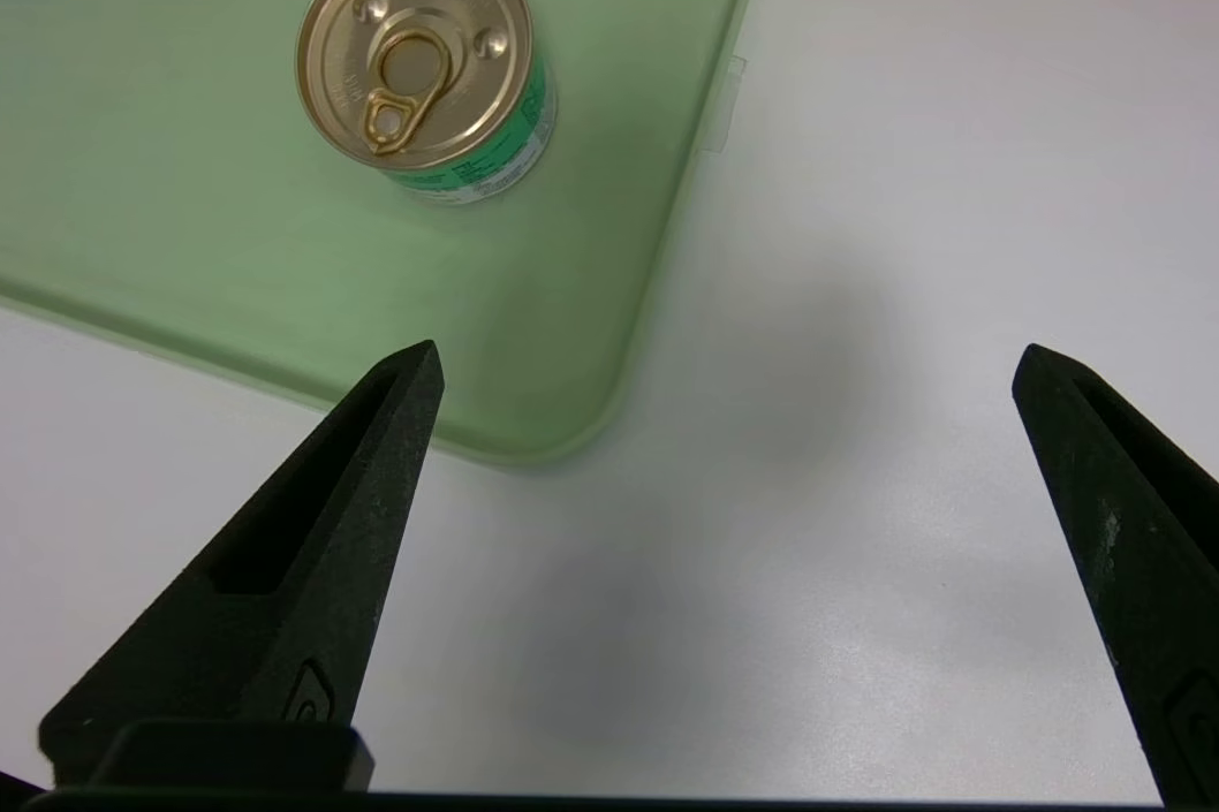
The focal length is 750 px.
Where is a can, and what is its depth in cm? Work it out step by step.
Location: (421, 67)
Edges: (301, 93), (554, 93)
Size in the image = 554 - 301 = 253 px
True size ≈ 6.8 cm
Distance from the camera = focal length · true size / size in the image = 750 · 6.8 / 253 = 20.2 cm
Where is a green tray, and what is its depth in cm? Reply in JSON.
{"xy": [144, 205], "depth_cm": 24.3}
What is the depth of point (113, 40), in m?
0.248
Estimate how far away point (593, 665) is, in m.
0.218
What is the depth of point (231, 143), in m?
0.241
